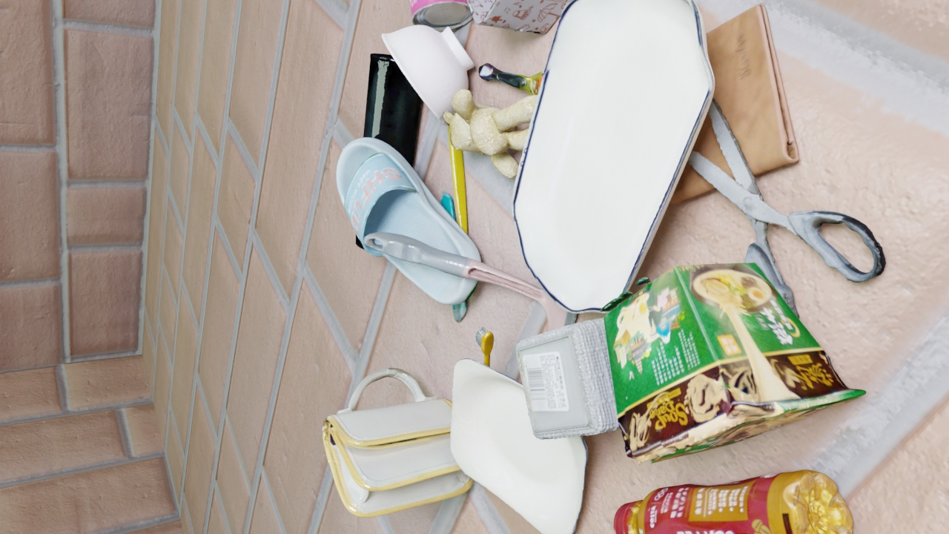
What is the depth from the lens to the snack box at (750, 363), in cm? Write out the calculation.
Edge pixels: (636, 458), (862, 390)
Real span across the view ≈ 15.5 cm
Span in the image = √((862 - 636)² + (458 - 390)²) = 236 px
Focal length ≈ 680 px
Depth = focal length × real span / span in the image = 680 × 15.5 / 236 = 44.7 cm
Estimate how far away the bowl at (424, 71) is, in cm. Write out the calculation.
Edge pixels: (382, 33), (441, 117)
Real span across the view ≈ 11.1 cm
Span in the image = √((441 - 382)² + (117 - 33)²) = 103 px
Depth = focal length × real span / span in the image = 680 × 11.1 / 103 = 73.3 cm
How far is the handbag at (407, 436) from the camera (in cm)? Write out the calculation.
Edge pixels: (373, 373), (410, 508)
Real span across the view ≈ 16.1 cm
Span in the image = √((410 - 373)² + (508 - 373)²) = 140 px
Depth = focal length × real span / span in the image = 680 × 16.1 / 140 = 78.2 cm
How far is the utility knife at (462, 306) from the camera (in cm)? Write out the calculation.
Edge pixels: (447, 193), (461, 320)
Real span across the view ≈ 15.0 cm
Span in the image = √((461 - 447)² + (320 - 193)²) = 128 px
Depth = focal length × real span / span in the image = 680 × 15.0 / 128 = 79.7 cm
